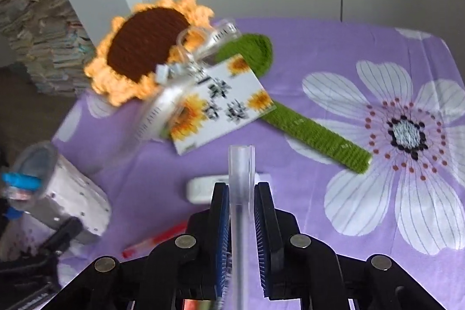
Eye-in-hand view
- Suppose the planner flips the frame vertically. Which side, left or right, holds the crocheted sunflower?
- left
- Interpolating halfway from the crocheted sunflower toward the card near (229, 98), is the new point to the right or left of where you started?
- right
